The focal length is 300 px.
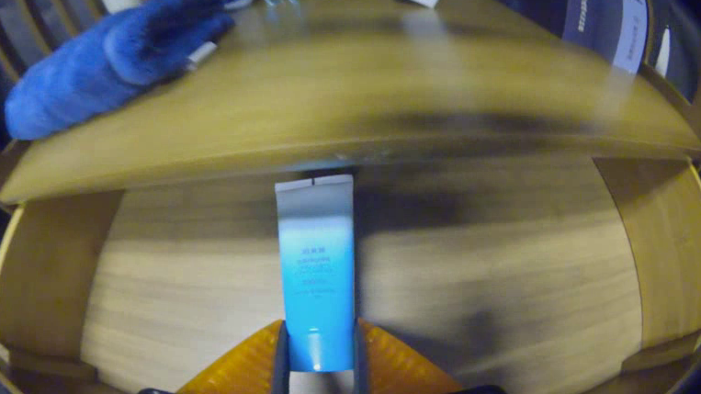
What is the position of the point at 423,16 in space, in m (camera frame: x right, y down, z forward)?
(0.060, -0.159, 0.187)

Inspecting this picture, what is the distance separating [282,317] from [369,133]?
0.146m

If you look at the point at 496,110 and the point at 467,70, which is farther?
the point at 467,70

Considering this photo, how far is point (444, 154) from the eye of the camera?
106mm

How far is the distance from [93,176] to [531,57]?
26.3 centimetres

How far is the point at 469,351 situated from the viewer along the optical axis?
0.515 ft

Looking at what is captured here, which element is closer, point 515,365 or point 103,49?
point 103,49

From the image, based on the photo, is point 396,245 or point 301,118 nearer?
point 301,118

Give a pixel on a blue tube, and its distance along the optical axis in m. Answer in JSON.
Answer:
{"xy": [315, 275], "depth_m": 0.140}

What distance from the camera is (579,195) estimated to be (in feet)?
0.714

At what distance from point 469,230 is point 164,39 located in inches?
9.79

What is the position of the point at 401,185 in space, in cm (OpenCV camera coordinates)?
(3.9, -1.1, 23.2)

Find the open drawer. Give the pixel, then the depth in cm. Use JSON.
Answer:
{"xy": [462, 275], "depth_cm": 18.8}

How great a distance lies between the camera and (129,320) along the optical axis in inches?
6.87

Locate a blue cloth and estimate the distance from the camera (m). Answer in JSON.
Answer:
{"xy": [113, 59], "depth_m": 0.102}

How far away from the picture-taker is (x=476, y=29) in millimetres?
171

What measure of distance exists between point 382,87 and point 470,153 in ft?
0.167

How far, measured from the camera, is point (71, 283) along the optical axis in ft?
0.532

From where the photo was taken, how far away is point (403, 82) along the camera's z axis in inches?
4.97

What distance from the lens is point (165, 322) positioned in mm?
176
